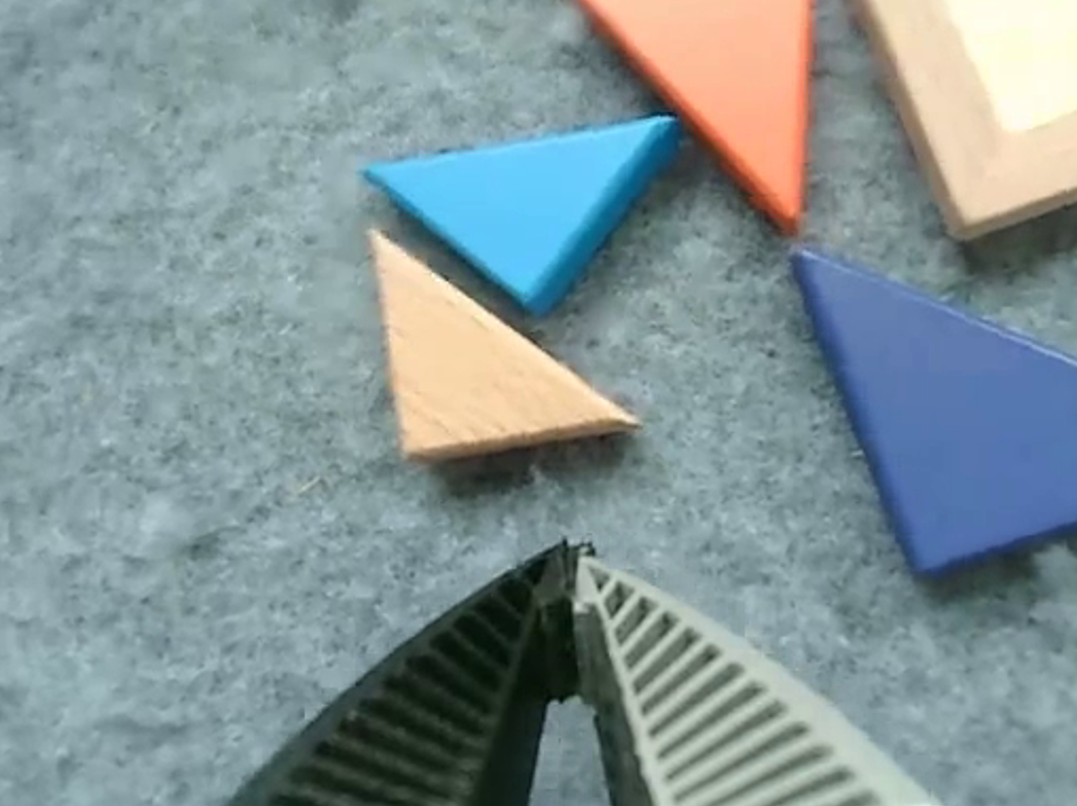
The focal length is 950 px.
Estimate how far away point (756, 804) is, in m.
0.083
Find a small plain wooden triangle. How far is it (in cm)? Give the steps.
Location: (479, 390)
Opposite edges: (413, 455), (506, 326)
Apparent size = sqrt((506 - 413)**2 + (455 - 326)**2) = 159 px
Physical size ~ 2.3 cm
Depth = focal length * physical size / apparent size = 950 * 2.3 / 159 = 13.7 cm
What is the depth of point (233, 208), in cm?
15.4
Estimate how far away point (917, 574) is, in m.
0.127
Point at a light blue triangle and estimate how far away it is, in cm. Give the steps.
Location: (525, 210)
Opposite edges: (521, 143), (549, 310)
Apparent size = sqrt((549 - 521)**2 + (310 - 143)**2) = 169 px
Physical size ~ 2.4 cm
Depth = focal length * physical size / apparent size = 950 * 2.4 / 169 = 13.5 cm
